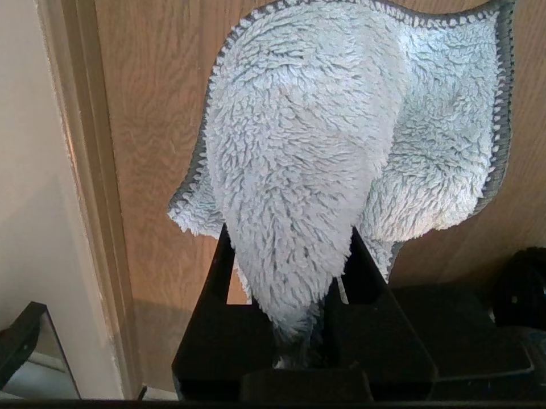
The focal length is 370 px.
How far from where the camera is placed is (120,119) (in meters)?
0.467

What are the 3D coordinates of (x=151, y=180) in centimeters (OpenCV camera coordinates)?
(-17.5, -3.4, 52.1)

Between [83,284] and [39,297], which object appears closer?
[39,297]

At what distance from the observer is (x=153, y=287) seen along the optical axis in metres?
0.668

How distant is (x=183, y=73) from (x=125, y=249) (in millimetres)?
327

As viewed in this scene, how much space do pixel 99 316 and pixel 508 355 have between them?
0.567 meters

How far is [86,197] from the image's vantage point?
462mm

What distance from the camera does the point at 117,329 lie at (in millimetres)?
662

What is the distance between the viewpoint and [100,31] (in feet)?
1.319

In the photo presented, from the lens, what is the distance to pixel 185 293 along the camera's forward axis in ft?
2.195

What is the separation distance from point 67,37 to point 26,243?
220mm

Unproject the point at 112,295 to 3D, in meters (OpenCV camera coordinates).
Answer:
(-0.271, 0.154, 0.608)

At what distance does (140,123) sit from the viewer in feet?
1.537

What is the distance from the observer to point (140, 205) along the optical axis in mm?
551

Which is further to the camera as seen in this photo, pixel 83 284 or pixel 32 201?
pixel 83 284

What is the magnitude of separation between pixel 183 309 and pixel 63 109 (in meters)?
0.441

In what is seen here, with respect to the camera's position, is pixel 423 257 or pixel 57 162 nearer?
pixel 57 162
